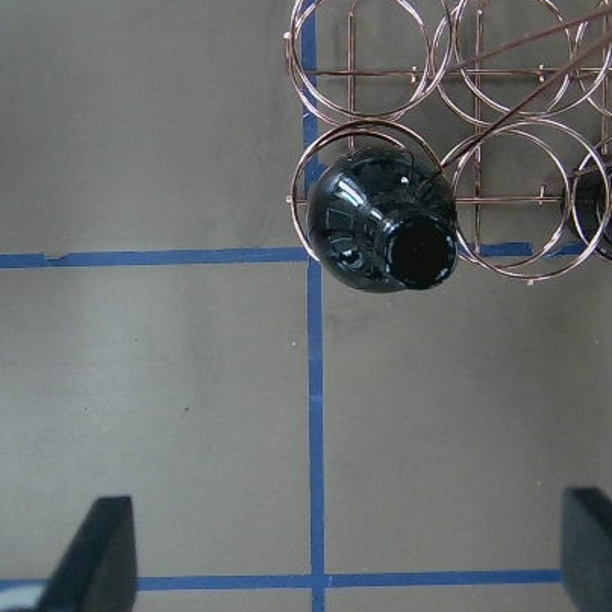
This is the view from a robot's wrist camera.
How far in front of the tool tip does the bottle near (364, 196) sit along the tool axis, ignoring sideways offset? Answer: In the pointing direction, the distance still to close between the jaws and the bottle near (364, 196) is 6.4 in.
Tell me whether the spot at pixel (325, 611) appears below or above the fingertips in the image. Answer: The spot at pixel (325, 611) appears below the fingertips in the image.
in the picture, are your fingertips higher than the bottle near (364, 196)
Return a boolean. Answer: False.
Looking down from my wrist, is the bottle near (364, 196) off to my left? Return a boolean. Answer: False
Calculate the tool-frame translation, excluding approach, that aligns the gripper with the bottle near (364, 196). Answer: Aligning the claw with the bottle near (364, 196) in the end effector's frame takes 0.8 in right and 2.7 in up.
